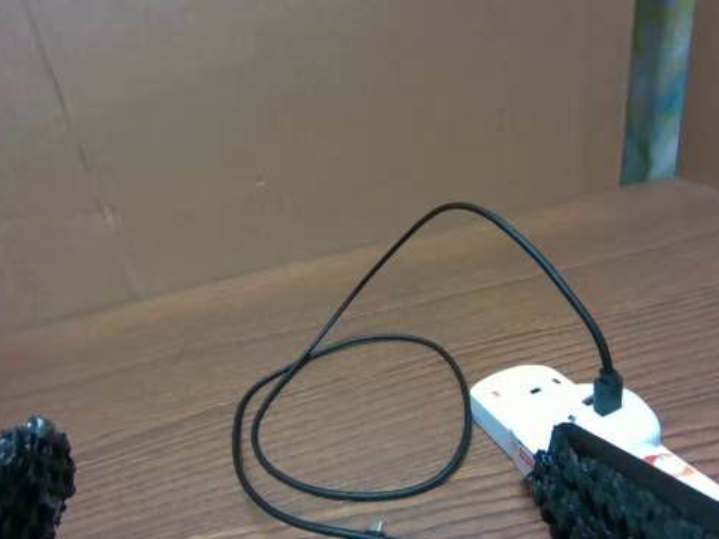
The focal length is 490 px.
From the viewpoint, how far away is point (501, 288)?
50.6 cm

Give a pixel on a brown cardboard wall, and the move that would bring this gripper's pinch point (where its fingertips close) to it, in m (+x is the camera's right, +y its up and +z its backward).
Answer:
(213, 136), offset (-0.164, 0.191, -0.465)

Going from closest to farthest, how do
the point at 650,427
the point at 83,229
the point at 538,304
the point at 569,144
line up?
the point at 650,427
the point at 538,304
the point at 83,229
the point at 569,144

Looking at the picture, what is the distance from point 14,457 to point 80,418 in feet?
1.318

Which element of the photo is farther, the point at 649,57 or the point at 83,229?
the point at 649,57

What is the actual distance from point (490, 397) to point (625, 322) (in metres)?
0.171

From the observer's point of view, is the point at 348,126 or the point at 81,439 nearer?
the point at 81,439

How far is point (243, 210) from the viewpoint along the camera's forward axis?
600 millimetres

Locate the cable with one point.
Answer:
(354,352)

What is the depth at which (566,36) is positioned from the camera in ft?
1.973

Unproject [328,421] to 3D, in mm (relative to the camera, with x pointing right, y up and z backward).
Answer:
(-24, -115, -367)

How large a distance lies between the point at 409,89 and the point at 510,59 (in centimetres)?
12.6

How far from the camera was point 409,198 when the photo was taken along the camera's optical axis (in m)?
0.639

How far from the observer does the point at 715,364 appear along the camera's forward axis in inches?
14.52

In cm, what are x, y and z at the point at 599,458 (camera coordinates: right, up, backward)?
(3.9, -3.1, -8.3)

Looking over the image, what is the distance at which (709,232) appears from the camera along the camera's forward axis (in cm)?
54.7

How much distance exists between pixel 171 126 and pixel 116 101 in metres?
0.066

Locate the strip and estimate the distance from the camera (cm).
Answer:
(541, 407), 31.5 cm

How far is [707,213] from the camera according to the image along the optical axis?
588 millimetres

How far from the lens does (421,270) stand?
56.5 cm
